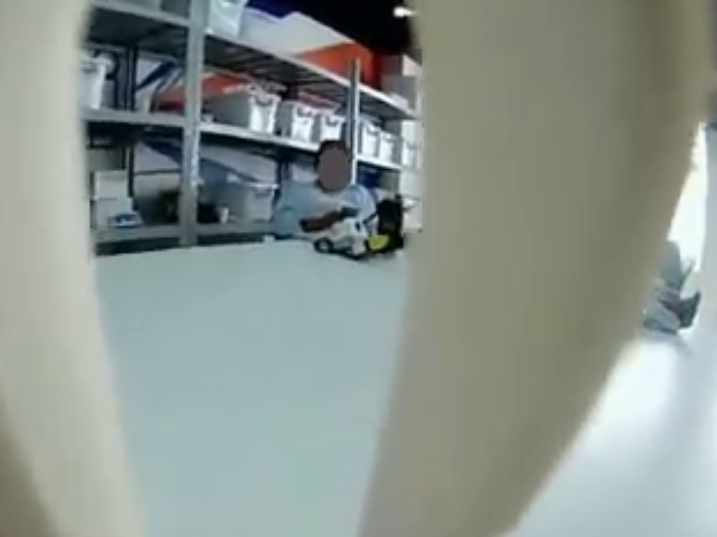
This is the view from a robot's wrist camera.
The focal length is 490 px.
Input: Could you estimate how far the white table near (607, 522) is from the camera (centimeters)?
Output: About 19.8 cm from the camera.
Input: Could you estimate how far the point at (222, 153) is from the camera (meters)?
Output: Maybe 3.102 m.
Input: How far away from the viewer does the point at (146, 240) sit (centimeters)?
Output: Depth: 230.1 cm.
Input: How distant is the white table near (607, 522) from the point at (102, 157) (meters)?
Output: 2.817 m
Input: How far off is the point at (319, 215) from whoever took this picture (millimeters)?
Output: Roughly 2278 mm.
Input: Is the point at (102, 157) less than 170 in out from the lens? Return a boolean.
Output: true
